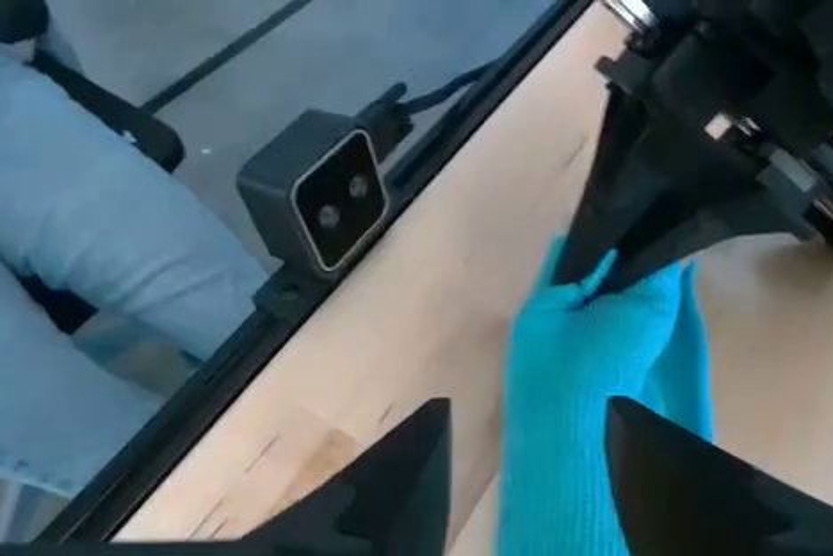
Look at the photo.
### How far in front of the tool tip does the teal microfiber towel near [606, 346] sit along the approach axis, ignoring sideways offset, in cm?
7.6cm

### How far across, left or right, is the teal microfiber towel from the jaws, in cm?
right: 3.0cm

